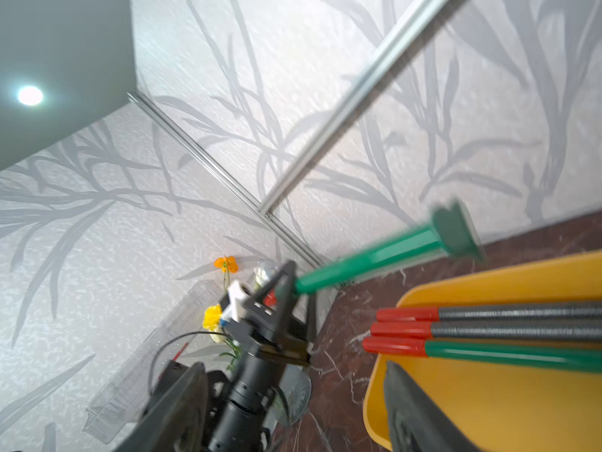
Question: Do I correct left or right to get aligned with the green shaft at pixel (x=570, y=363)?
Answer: right

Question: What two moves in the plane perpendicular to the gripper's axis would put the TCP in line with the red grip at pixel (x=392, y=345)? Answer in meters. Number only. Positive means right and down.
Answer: (0.158, 0.252)

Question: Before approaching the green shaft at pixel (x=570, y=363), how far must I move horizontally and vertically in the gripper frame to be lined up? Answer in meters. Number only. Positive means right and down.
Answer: (0.285, 0.145)

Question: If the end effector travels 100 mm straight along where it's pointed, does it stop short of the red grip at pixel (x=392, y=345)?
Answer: Yes

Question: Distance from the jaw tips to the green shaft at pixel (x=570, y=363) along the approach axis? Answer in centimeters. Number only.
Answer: 11.6

